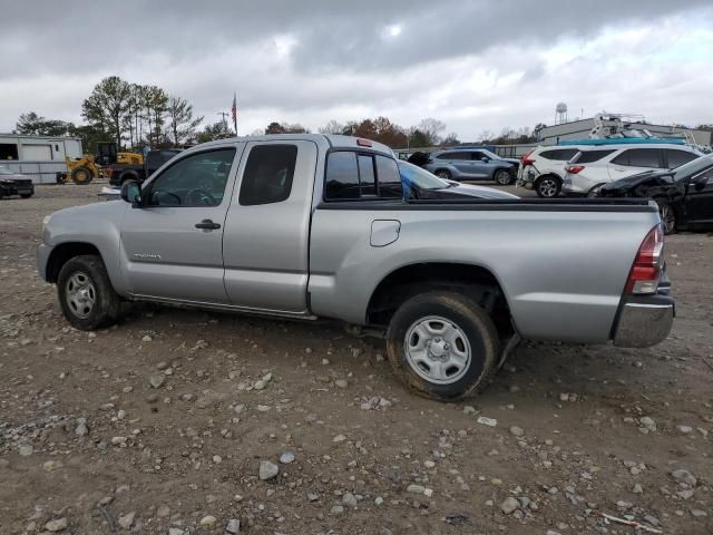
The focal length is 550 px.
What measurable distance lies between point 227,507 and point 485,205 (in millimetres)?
2267

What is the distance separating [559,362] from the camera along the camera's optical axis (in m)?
4.33

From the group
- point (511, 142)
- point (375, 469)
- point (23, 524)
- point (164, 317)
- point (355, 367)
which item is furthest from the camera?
point (511, 142)

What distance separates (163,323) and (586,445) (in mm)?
3872

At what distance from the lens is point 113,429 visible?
10.9 feet

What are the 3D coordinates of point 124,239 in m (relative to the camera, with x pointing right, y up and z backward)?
(-2.00, 0.24, -4.71)

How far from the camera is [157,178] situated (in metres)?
4.67

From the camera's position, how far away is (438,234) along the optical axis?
136 inches

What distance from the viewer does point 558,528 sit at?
2.46m

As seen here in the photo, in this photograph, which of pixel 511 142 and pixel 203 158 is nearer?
pixel 203 158

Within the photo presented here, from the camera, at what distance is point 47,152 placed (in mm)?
36875

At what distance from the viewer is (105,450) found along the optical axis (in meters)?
3.10

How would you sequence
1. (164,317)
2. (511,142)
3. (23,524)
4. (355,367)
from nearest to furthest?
(23,524), (355,367), (164,317), (511,142)

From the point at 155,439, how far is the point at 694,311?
520 cm

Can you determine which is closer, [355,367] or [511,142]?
[355,367]

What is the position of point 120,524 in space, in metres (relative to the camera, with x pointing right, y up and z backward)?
(-1.07, -1.17, -2.48)

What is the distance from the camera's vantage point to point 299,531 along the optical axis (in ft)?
8.06

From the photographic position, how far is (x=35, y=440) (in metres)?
3.20

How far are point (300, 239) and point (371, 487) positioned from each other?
69.9 inches

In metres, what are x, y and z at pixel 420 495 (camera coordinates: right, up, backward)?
(0.32, -1.13, -2.70)

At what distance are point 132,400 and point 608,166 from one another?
13174 mm

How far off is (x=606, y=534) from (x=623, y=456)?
28.5 inches

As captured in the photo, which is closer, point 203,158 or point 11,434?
point 11,434
